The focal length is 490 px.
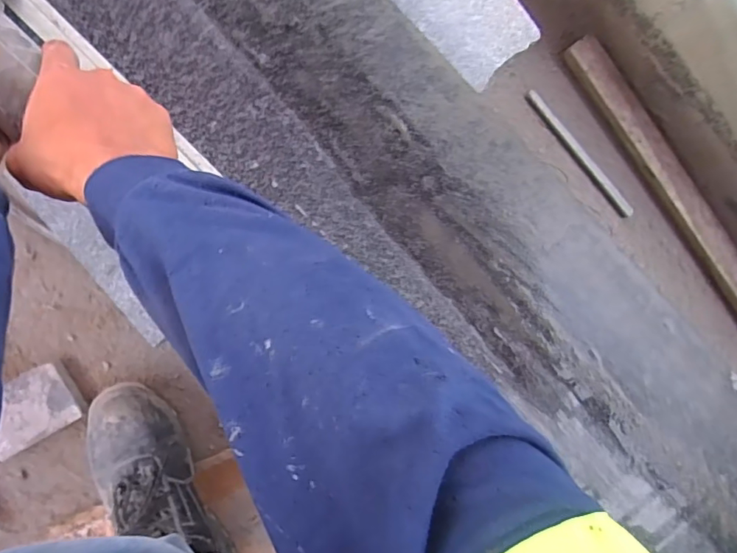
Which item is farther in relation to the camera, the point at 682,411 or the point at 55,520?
the point at 55,520

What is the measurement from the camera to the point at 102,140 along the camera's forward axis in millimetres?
276

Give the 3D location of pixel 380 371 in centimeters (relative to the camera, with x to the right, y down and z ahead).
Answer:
(0.4, 3.4, 17.4)

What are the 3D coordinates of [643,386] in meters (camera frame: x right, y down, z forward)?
(0.249, 0.099, 0.439)

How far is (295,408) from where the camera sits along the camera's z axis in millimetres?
193

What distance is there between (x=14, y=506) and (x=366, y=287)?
66.4 cm

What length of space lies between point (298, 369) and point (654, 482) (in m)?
0.410

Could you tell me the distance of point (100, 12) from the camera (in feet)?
1.331

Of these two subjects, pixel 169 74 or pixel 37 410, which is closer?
pixel 169 74

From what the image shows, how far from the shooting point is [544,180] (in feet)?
1.402

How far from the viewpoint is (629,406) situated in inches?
17.30

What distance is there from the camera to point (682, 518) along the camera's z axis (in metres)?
0.446

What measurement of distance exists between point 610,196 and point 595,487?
388 mm

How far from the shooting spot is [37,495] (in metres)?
0.628

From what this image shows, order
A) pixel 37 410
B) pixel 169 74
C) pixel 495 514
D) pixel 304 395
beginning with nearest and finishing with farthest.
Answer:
pixel 495 514
pixel 304 395
pixel 169 74
pixel 37 410

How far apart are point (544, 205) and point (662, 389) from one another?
20.1 cm

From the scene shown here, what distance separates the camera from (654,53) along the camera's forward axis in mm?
586

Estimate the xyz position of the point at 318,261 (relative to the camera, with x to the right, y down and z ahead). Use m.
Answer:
(-0.022, -0.007, 0.212)

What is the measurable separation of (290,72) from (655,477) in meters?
0.487

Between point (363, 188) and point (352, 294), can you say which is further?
point (363, 188)

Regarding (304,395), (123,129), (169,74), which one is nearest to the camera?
(304,395)

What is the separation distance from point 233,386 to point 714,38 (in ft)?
1.953

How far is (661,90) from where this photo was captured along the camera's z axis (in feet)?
2.008
